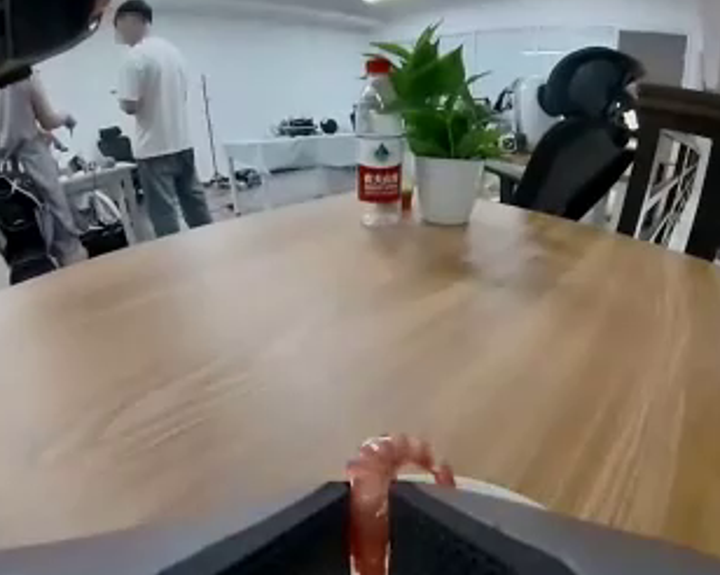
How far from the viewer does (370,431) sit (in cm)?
18.9

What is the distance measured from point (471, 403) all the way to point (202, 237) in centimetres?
46.6

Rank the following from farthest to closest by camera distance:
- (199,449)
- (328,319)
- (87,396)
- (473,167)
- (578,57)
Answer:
1. (578,57)
2. (473,167)
3. (328,319)
4. (87,396)
5. (199,449)

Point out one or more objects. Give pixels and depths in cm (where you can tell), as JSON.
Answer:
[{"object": "red-capped bottle", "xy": [377, 162], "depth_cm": 47.8}, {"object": "small orange-red shrimp", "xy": [377, 499]}, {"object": "potted plant", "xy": [433, 136], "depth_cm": 47.2}]

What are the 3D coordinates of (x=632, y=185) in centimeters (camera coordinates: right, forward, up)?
(52.8, 57.8, 20.6)

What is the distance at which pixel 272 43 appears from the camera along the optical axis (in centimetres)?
529.3

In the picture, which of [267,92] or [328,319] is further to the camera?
[267,92]

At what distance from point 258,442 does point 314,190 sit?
15.010 ft

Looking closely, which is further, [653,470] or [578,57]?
[578,57]

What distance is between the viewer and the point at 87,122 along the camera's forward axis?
4.176 metres

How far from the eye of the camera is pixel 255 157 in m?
3.176

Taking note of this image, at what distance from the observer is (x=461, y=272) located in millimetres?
378

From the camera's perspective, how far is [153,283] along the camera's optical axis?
37.5cm

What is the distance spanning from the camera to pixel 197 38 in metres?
4.662

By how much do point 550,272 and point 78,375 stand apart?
473 millimetres

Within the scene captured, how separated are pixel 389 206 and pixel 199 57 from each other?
19.898 feet

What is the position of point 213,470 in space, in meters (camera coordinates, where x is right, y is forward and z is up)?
(-0.078, 0.165, -0.096)

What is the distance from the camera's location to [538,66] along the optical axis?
4.316 m
